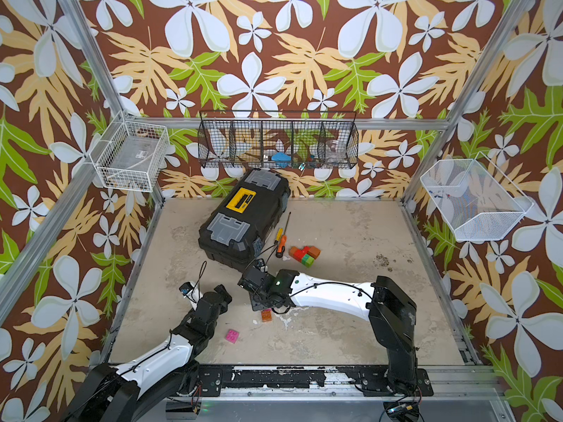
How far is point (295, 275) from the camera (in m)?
0.60
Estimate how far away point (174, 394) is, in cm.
73.5
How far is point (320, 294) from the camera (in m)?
0.56
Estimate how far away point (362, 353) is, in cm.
81.0
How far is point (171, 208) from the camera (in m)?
1.21
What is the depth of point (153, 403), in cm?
54.9
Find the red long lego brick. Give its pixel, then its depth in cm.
(299, 254), 102.4 cm
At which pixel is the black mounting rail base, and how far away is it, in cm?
(369, 382), 75.4 cm
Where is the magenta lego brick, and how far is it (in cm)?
(232, 336), 82.5 cm
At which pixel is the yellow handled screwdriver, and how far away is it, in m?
(279, 232), 1.092 m
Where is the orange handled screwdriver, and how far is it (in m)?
(282, 242), 1.057 m
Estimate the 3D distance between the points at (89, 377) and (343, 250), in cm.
88.1
